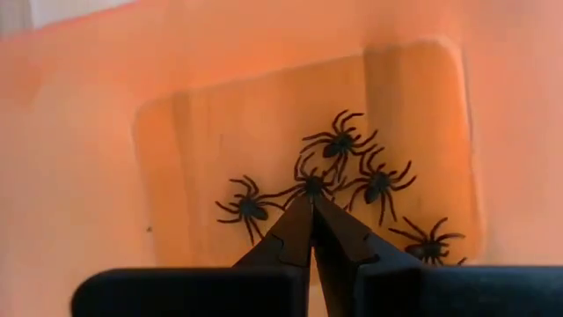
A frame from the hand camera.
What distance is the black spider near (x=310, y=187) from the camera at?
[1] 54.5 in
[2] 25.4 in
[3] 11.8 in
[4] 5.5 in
4
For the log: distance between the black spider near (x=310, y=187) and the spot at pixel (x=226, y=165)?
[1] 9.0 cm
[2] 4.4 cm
2
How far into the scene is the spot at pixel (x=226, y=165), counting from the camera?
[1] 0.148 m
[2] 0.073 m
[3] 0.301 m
1
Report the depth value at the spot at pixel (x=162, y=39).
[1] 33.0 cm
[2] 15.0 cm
2
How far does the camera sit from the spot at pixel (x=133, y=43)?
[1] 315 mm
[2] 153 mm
2
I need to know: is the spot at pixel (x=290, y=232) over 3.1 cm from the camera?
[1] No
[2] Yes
2
